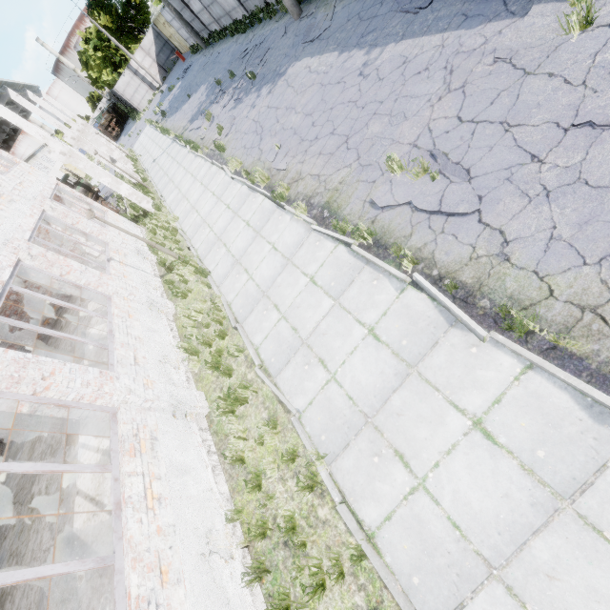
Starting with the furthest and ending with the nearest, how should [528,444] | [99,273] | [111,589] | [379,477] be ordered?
[99,273], [111,589], [379,477], [528,444]

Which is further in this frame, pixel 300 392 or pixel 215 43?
pixel 215 43

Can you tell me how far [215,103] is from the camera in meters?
17.7

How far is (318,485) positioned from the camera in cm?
464

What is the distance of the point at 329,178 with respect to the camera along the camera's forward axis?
7562 mm

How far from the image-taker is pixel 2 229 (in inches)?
317

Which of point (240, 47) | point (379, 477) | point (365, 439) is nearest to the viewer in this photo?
point (379, 477)

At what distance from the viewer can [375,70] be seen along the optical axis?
26.7 feet

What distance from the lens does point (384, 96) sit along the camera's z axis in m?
7.41

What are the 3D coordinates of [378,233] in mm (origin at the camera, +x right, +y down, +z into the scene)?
(1401, -1365, 5785)

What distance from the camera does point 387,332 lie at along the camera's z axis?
193 inches

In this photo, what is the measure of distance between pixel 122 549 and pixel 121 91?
49349 mm

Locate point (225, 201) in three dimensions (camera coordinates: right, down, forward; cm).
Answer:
(-292, -379, 1119)

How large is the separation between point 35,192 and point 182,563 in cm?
1364

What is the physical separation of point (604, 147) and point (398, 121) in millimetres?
3872

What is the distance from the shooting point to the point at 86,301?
1393cm

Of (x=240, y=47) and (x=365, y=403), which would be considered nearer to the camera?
(x=365, y=403)

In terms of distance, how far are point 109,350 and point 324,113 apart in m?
8.61

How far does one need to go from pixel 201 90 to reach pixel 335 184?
815 inches

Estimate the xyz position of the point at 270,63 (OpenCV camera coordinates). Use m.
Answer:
(-1.61, -11.16, 14.09)

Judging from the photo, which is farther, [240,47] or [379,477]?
[240,47]

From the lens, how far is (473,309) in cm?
420

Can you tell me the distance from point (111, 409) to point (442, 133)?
810 centimetres
